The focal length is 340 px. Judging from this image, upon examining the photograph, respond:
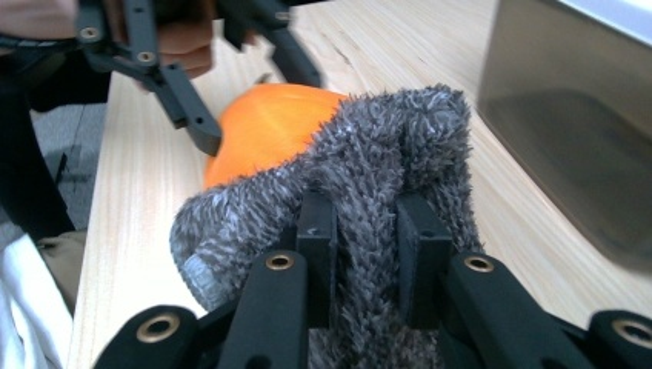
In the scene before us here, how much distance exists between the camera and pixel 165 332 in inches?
2.21

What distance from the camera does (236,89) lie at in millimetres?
359

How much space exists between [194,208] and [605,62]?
218mm

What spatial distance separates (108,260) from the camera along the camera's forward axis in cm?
22.1

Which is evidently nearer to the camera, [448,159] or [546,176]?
[448,159]

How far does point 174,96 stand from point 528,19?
229 mm

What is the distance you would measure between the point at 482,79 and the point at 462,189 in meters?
0.246

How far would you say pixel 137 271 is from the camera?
0.215m

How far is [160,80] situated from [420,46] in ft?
1.150

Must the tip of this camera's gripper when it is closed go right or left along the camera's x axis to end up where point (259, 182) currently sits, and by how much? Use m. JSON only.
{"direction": "left", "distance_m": 0.027}

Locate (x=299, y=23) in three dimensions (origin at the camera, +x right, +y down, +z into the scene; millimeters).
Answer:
(-38, -227, 470)

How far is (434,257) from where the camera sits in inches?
2.73

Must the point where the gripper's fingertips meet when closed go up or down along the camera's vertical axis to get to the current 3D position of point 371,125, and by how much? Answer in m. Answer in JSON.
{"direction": "up", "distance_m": 0.021}

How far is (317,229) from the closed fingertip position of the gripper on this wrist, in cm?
4.2

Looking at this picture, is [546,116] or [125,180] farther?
[125,180]

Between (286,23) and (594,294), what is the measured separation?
23.3cm

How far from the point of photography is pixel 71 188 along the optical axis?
1.186 metres

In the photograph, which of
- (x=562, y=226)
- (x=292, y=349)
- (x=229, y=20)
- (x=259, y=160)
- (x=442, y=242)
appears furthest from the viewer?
(x=562, y=226)

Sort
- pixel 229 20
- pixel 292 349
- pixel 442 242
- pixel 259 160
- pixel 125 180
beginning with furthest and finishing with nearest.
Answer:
pixel 125 180 > pixel 229 20 > pixel 259 160 > pixel 442 242 > pixel 292 349

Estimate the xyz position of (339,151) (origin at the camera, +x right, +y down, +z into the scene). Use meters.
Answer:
(0.003, -0.008, 0.082)

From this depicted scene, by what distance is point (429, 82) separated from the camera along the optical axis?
1.167ft

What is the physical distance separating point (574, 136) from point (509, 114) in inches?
2.47

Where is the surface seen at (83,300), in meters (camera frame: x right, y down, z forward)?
(-0.148, 0.071, 0.202)

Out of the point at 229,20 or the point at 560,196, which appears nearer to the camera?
the point at 229,20

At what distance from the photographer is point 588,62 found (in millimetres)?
188

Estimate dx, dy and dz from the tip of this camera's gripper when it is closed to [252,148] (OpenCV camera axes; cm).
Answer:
(-3.6, -2.0, 1.2)

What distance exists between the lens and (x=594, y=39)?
0.592ft
